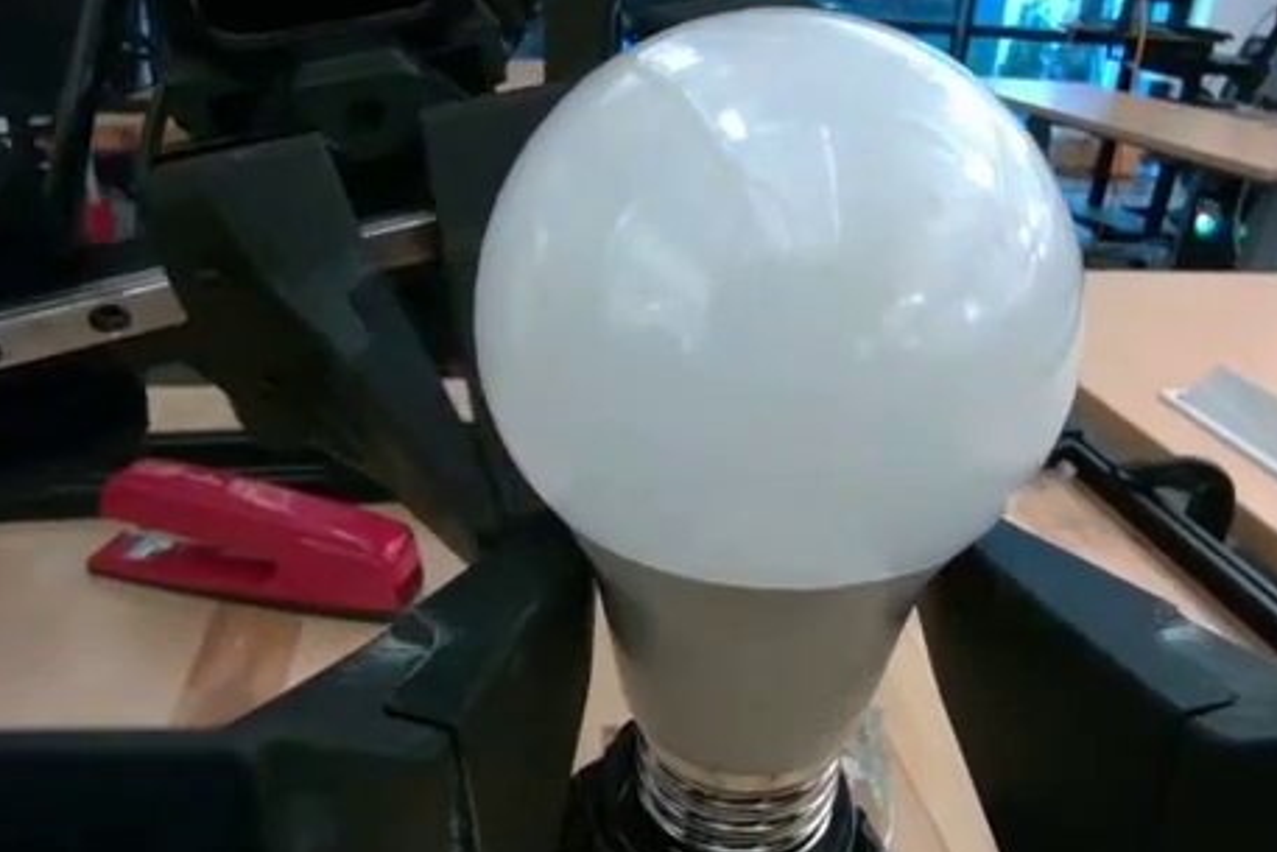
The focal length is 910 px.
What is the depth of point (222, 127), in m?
0.163
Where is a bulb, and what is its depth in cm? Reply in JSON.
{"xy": [781, 286], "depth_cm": 6.7}
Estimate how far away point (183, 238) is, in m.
0.140
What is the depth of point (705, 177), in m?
0.069
